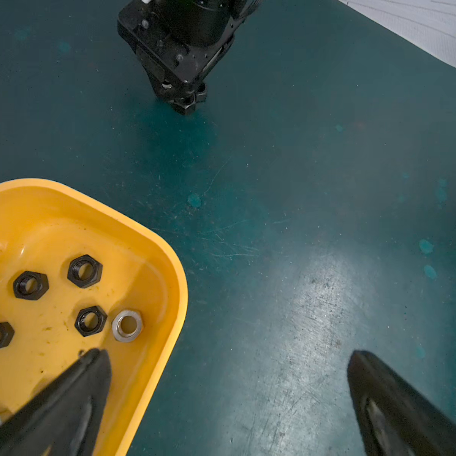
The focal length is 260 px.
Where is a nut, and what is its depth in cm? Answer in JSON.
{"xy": [85, 268], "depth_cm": 22.7}
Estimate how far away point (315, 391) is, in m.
0.240
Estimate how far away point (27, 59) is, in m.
0.267
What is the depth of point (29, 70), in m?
0.264
